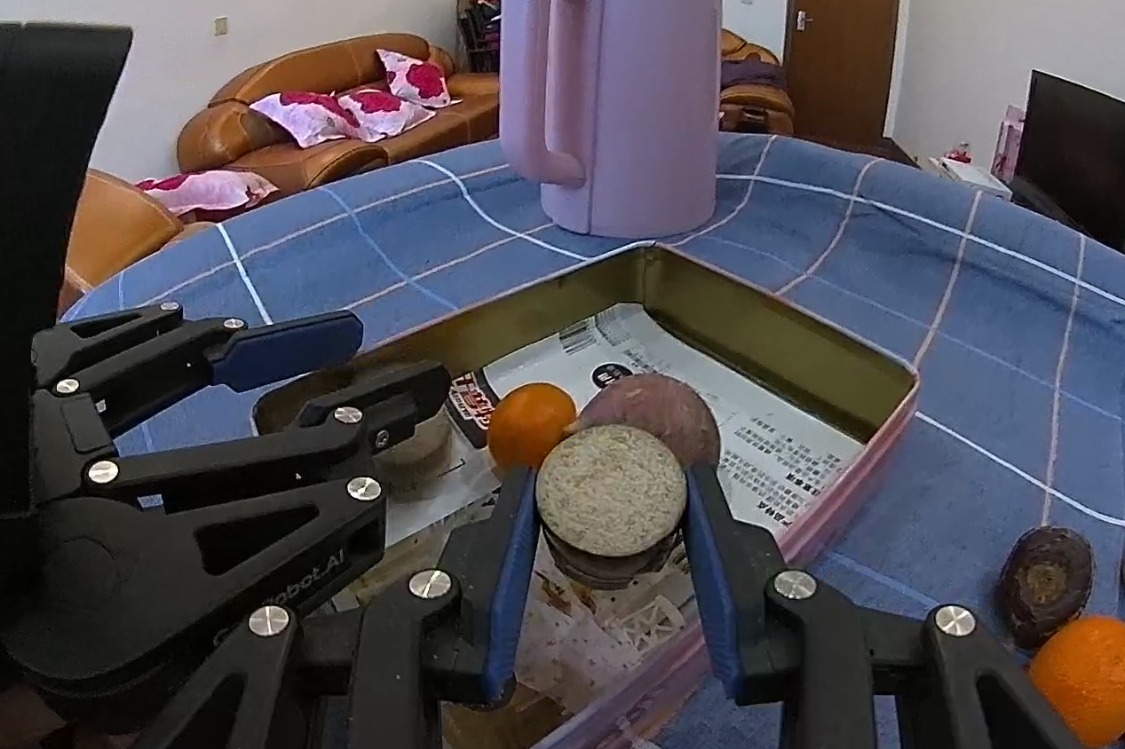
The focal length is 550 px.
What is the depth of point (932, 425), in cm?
21.7
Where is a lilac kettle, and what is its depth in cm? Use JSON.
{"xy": [611, 26], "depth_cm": 30.0}
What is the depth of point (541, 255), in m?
0.357
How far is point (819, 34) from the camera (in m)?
3.409
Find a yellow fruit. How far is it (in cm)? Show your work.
Position in the image: (533, 418)
Opposite edges: (495, 463), (558, 386)
Apparent size = √((558 − 495)² + (463 − 386)²) = 99 px
Actual size ≈ 3.5 cm
Distance from the camera = focal length × actual size ÷ apparent size = 550 × 3.5 ÷ 99 = 19.4 cm
